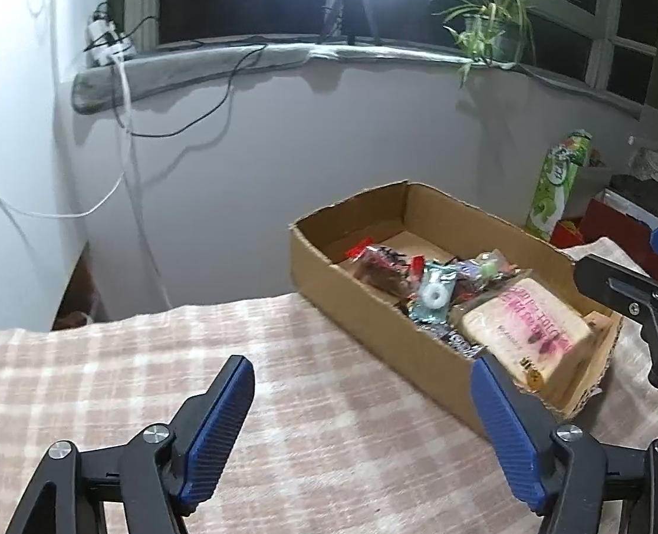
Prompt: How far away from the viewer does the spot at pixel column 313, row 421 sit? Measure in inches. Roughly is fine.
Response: 9 in

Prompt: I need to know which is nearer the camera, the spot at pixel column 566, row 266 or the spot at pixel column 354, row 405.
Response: the spot at pixel column 354, row 405

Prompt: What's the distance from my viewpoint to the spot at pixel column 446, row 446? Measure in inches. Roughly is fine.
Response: 8 in

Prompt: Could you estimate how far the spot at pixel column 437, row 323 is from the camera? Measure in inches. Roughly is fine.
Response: 9 in

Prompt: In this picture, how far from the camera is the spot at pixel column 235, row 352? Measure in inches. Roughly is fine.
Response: 11 in

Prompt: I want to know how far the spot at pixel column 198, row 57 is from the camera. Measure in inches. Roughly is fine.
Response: 20 in

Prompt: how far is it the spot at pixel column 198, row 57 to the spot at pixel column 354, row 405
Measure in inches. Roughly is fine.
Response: 22 in

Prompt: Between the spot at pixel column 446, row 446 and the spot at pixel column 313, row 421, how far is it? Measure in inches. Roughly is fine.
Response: 4 in

